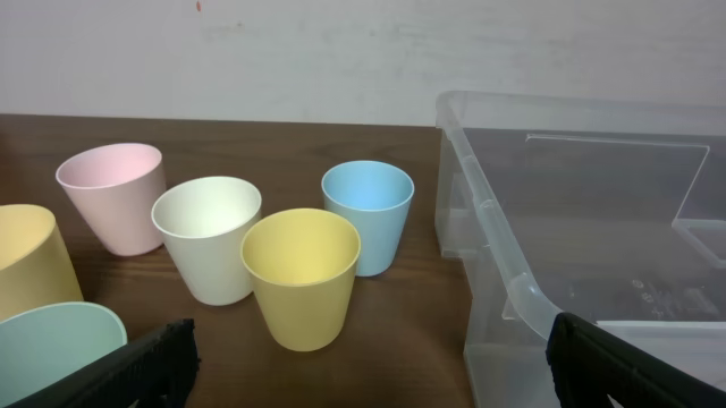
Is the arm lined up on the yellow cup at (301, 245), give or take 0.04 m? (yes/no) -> no
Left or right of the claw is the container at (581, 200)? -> right
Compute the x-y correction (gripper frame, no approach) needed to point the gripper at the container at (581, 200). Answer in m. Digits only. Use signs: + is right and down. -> (0.240, 0.102)
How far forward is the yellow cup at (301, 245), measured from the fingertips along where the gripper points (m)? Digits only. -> 0.166
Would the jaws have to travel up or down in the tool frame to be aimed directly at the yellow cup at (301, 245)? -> down
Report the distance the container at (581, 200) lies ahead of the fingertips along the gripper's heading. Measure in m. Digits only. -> 0.298
